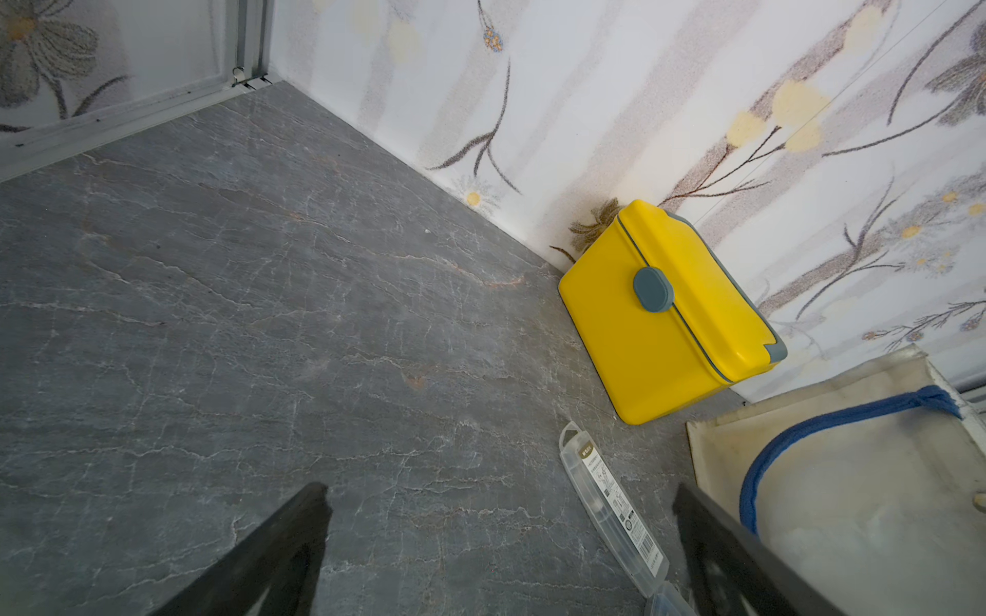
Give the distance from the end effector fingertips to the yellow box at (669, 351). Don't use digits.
Thirty-one centimetres.
